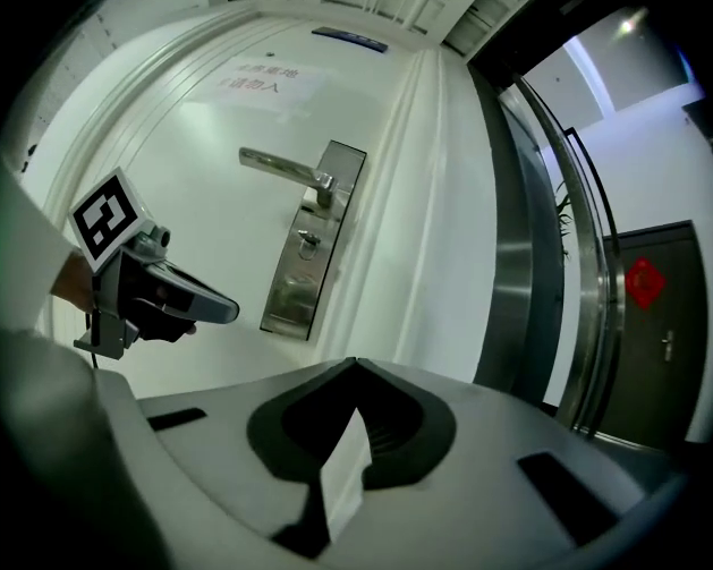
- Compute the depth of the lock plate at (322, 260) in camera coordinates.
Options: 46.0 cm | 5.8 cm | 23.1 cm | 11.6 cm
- 23.1 cm
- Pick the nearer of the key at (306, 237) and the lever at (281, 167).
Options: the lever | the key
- the lever
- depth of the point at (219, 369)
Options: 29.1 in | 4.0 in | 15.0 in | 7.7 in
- 7.7 in
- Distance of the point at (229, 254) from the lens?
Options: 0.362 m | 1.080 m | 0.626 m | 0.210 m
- 0.210 m
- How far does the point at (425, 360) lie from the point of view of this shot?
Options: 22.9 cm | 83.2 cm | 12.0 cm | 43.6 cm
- 22.9 cm
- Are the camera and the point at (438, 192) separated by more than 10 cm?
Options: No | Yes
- Yes
